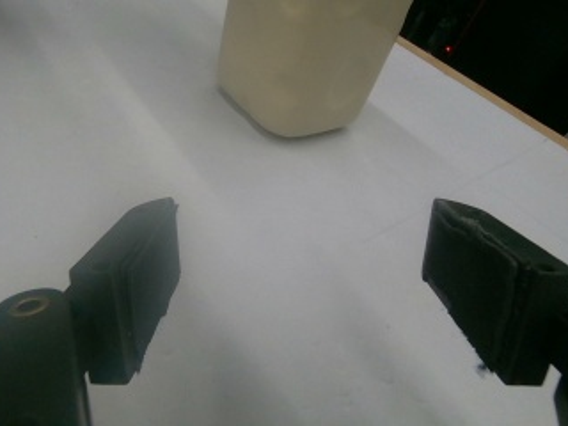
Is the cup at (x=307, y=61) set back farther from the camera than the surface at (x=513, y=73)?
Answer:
no
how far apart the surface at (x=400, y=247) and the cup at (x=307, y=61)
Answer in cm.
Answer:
10.7 cm
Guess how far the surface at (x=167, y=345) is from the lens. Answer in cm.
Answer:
13.0 cm
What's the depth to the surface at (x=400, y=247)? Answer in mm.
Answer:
200 mm
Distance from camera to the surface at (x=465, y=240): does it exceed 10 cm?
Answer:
no
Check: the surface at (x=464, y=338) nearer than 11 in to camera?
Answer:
yes
